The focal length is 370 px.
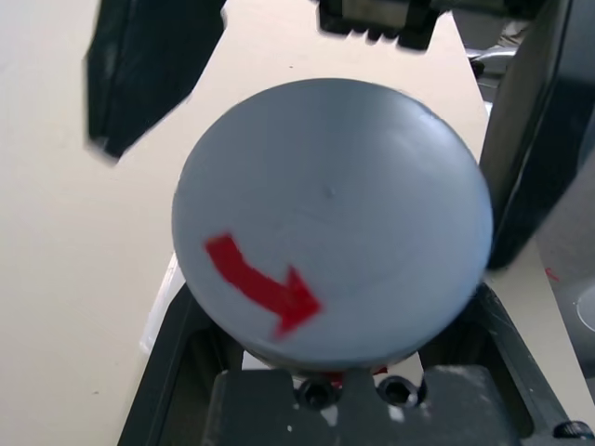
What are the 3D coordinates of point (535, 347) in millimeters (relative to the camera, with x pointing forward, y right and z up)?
(239, 155, -81)

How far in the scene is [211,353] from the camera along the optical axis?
0.087 meters

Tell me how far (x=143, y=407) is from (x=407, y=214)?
0.059 metres

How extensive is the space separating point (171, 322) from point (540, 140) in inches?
3.41

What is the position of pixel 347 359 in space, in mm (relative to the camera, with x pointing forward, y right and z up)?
(62, 8, -23)

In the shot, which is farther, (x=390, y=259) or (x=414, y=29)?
(x=414, y=29)

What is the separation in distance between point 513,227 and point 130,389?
0.741ft

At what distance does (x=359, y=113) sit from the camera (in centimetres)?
7.7

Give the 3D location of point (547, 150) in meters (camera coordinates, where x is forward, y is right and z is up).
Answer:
(0.070, 0.048, 0.014)

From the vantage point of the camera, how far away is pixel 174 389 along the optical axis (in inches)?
2.72

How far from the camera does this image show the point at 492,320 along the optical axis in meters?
0.081

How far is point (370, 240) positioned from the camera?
0.216 feet

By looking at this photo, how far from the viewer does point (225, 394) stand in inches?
2.41

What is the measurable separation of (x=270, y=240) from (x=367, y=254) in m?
0.018

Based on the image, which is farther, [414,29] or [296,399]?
[414,29]

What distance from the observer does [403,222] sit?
0.066 metres

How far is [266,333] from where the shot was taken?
6.5 cm

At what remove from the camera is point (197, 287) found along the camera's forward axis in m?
0.069

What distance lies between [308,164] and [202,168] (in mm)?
21

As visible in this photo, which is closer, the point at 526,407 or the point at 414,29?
the point at 526,407
